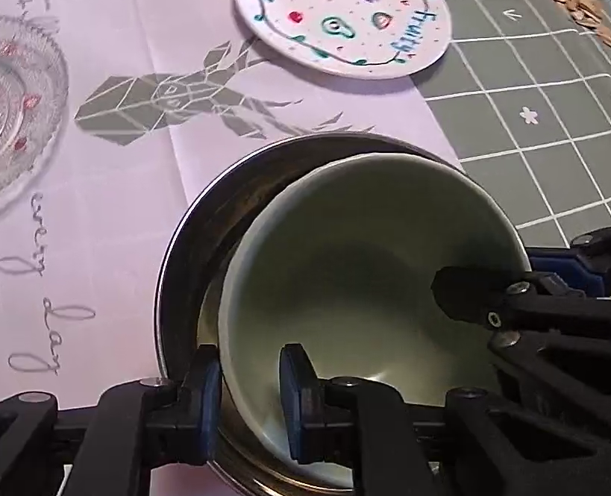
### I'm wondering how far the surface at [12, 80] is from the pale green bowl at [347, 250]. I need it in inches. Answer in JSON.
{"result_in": 9.5}

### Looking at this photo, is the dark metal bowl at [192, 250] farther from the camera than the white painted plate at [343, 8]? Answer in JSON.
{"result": false}

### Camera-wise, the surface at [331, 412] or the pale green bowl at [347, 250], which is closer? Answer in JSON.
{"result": "surface at [331, 412]"}

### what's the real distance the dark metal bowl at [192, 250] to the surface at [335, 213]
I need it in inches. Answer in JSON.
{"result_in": 1.6}

